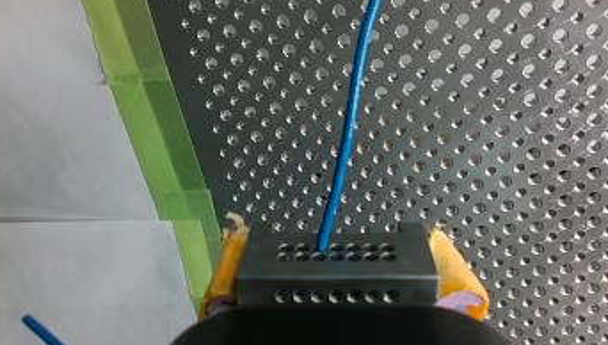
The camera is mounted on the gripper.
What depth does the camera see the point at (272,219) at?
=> It's 44.1 centimeters away.
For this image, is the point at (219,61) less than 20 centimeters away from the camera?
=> No
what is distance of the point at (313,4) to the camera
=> 36.6 centimeters or so.
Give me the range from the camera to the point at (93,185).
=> Its depth is about 46.5 centimeters.
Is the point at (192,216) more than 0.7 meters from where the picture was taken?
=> No
